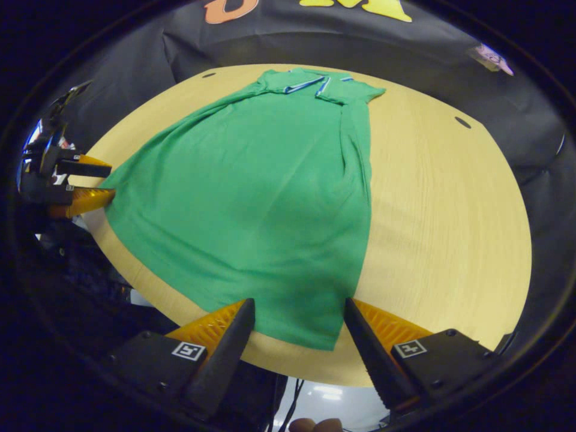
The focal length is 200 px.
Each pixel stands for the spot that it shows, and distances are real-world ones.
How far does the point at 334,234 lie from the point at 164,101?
63.1 cm

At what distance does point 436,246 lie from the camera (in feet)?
0.496

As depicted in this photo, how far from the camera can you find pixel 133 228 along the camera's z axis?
0.174 metres

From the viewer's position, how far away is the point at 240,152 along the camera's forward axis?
219 millimetres

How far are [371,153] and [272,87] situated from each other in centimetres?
26.1

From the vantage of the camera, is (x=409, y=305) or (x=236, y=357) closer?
(x=236, y=357)

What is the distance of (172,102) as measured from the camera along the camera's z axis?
36.4 centimetres

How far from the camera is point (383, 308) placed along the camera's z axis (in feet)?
0.426

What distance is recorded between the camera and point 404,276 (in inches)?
5.56

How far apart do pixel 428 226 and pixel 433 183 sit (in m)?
0.074

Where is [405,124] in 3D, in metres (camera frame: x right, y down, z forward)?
(0.203, -0.184, 0.255)

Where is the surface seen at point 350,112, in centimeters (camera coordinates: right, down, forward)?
(9.9, -19.1, 25.9)

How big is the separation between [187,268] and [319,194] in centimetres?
14.8

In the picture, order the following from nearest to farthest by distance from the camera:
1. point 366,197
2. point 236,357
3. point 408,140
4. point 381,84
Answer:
1. point 236,357
2. point 366,197
3. point 408,140
4. point 381,84

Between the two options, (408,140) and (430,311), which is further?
(408,140)

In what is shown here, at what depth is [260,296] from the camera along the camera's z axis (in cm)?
14.2

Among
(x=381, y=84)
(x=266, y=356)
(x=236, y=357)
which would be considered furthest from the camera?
(x=381, y=84)

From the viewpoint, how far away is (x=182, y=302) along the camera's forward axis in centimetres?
14.0

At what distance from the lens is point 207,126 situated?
0.251m

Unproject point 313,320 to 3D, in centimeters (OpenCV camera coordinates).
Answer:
(1.9, 9.2, 13.0)

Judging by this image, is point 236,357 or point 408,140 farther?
point 408,140

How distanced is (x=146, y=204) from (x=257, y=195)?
0.143m

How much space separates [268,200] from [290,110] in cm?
19.2
